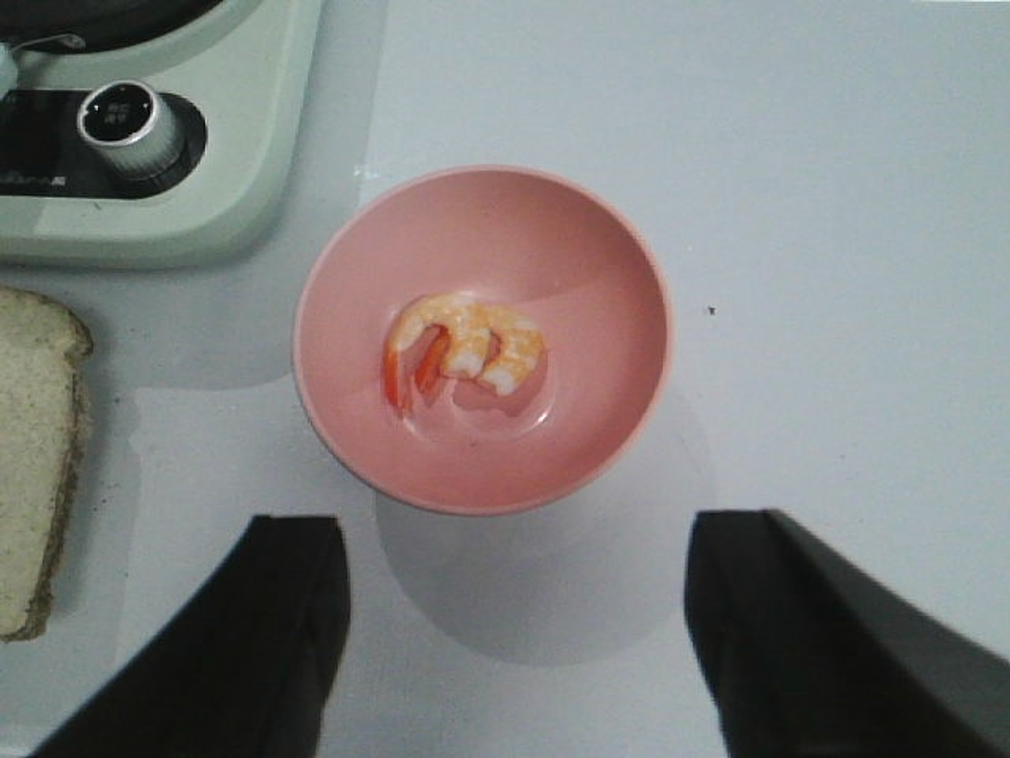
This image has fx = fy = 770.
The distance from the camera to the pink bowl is 31.6 cm.
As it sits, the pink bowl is 5.7 cm tall.
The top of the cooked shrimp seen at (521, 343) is 1.7 cm above the work surface.
